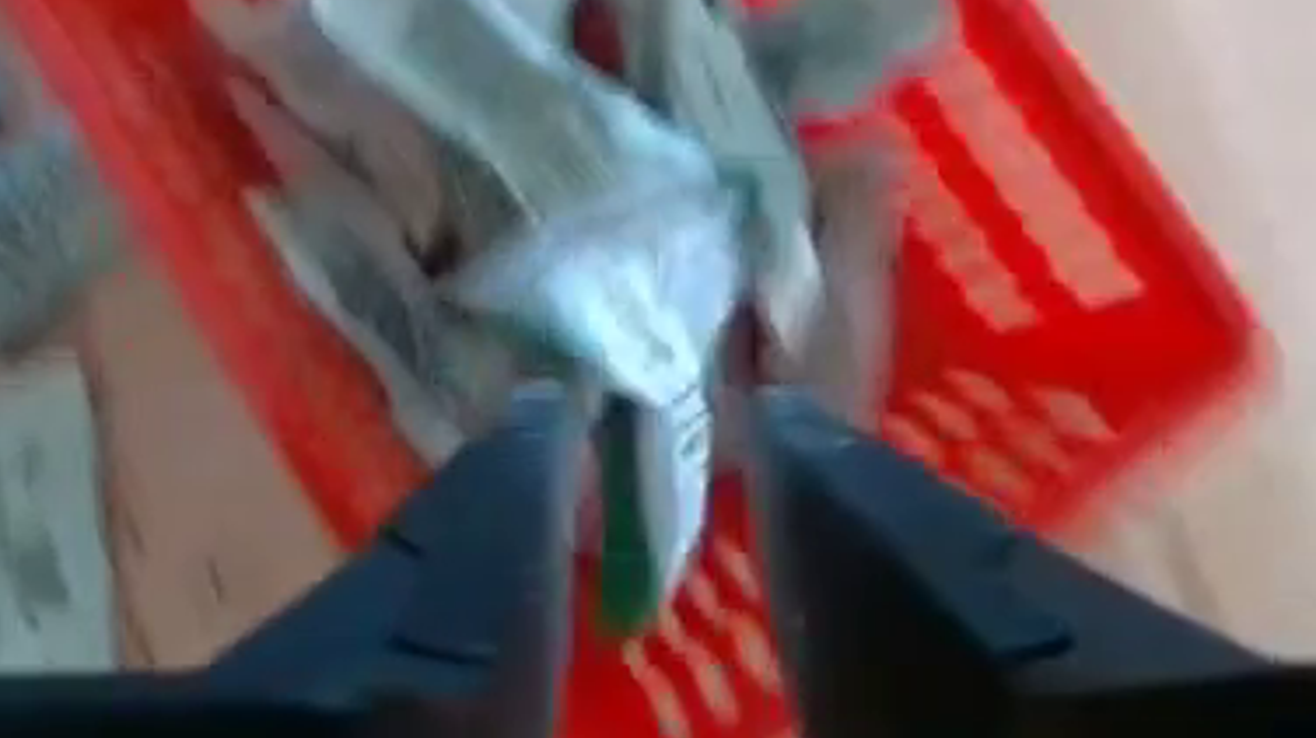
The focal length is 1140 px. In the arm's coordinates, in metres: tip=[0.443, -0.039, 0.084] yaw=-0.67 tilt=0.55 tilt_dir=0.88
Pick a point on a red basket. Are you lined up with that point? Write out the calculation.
Red basket: pixel (617, 127)
Spot straight below the gripper: (637, 438)
Offset right in the picture ≈ -0.002 m
Offset up in the picture ≈ 0.042 m
Picture right, in the arm's axes = (cos(yaw), sin(yaw)) = (cos(-0.67), sin(-0.67)) = (0.784, -0.621)
Picture up, in the arm's axes = (-sin(yaw), cos(yaw)) = (0.621, 0.784)
Move = offset right · picture right + offset up · picture up = -0.002 · (0.784, -0.621) + 0.042 · (0.621, 0.784) = (0.025, 0.034) m
Goal = tip + move = (0.443, -0.039) + (0.025, 0.034) = (0.468, -0.005) m
Length of the move = √(0.025² + 0.034²) = 0.042 m
Lined up (within 0.02 m)? 0.042 ≥ 0.02, so no
